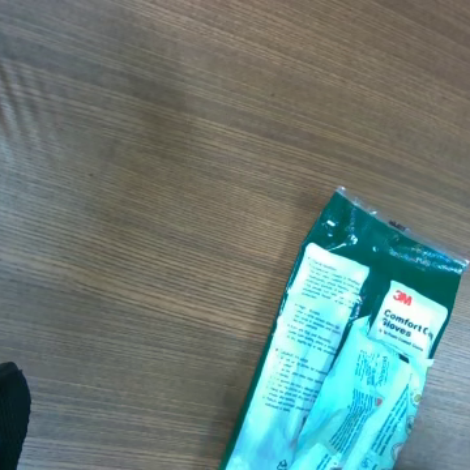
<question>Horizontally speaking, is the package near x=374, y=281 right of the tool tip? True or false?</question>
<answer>True</answer>
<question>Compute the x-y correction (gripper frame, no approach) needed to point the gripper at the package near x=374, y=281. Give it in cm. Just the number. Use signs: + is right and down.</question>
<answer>(7.8, 9.6)</answer>
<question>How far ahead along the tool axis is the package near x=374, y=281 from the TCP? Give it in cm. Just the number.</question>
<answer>19.8</answer>
